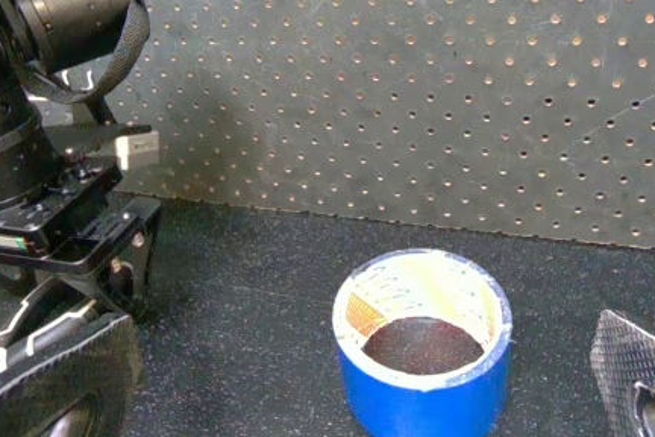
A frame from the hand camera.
- Would a gripper entering from the left border of the photo reach the pegboard near <566, 75> sooner than one entering from the right border?
Options: no | yes
- no
- Would the part of the pegboard near <566, 75> survive a crop that discards the right half of the image?
Options: no | yes
- no
